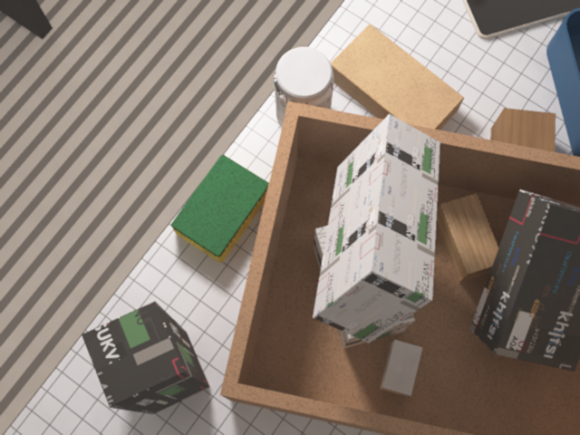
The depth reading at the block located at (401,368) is 0.782 metres.
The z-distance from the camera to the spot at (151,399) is 0.676 metres.
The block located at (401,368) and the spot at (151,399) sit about 0.263 metres from each other.
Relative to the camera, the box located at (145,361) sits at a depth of 0.617 metres.
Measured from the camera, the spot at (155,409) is 0.760 metres away.
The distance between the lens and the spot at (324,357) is 0.809 metres.
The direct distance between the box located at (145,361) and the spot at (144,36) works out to 1.488 metres.
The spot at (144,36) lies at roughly 1.957 metres from the camera.
